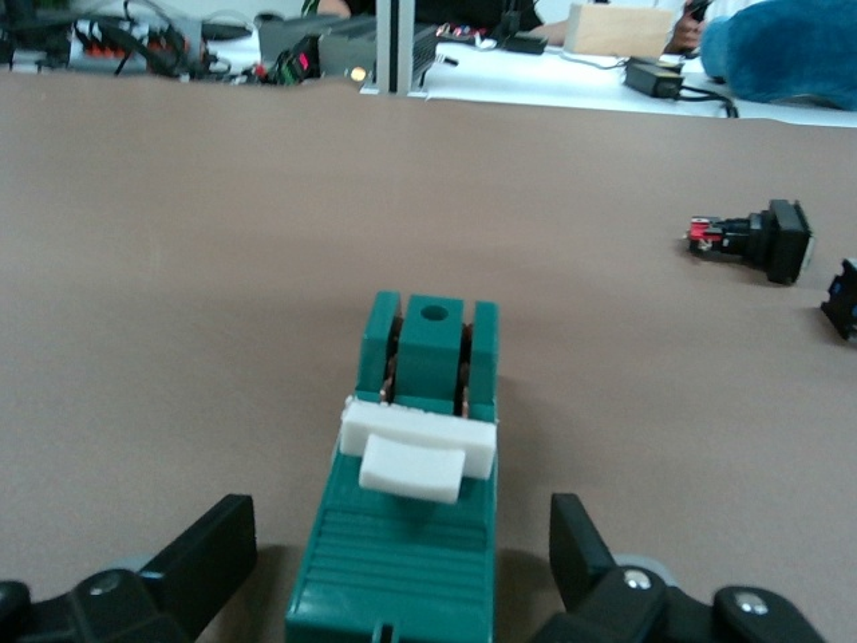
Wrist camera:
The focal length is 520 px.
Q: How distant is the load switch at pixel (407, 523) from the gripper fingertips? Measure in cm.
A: ~4.6 centimetres
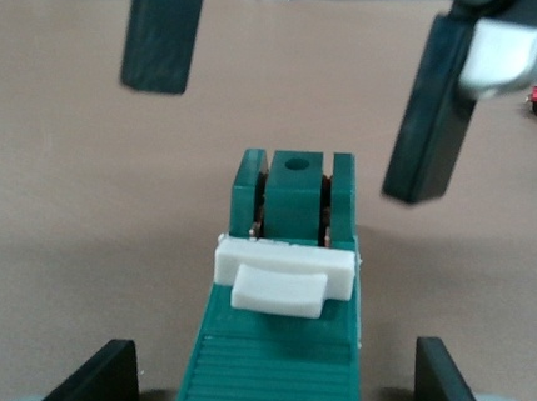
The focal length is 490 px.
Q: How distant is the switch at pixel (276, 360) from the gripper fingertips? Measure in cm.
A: ~4.8 centimetres
